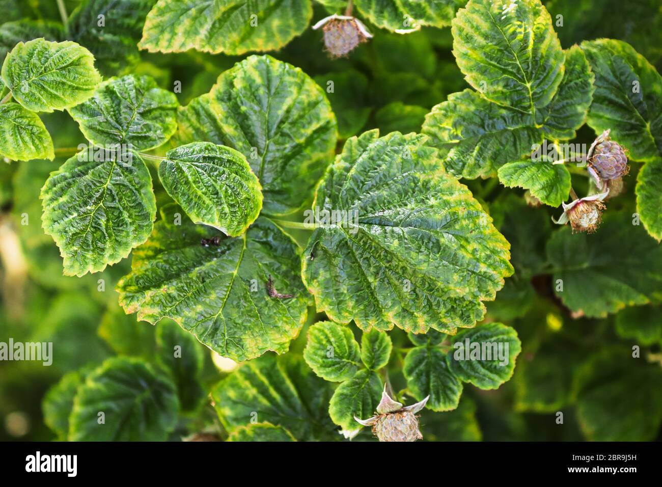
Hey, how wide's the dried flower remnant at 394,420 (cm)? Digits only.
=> 2.1
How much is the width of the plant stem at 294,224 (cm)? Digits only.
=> 0.2
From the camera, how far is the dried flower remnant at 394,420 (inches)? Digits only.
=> 11.7
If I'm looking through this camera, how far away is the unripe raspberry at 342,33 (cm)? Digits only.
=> 32.9
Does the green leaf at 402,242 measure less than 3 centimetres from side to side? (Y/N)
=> N
